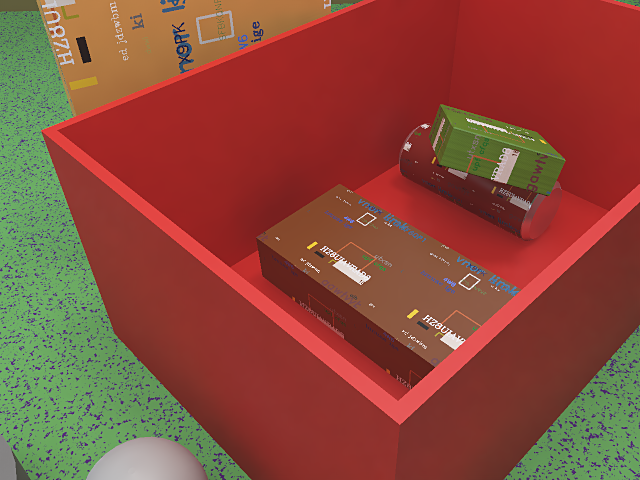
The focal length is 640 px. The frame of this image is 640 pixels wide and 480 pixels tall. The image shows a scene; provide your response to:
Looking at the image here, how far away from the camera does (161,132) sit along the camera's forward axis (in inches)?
15.78

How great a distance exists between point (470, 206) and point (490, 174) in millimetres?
80

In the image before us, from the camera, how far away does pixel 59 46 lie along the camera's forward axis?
0.398m

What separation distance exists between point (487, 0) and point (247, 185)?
0.260m

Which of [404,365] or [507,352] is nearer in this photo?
[507,352]

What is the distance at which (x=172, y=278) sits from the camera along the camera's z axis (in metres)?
0.306

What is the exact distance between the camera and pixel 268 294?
485mm

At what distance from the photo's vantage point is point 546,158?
443 millimetres

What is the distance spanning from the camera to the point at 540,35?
517 mm

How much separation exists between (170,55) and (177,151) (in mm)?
70

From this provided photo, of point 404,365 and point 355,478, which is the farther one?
point 404,365

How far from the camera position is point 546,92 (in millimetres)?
538

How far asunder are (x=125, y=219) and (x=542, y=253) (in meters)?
0.336

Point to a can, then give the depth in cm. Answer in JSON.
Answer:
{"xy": [478, 192], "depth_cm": 51.4}

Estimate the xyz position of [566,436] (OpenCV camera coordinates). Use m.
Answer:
(0.150, 0.120, 0.390)

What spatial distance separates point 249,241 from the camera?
1.674ft

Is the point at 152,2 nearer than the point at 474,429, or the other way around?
the point at 474,429

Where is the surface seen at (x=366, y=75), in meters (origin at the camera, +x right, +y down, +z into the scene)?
(0.037, -0.133, 0.516)
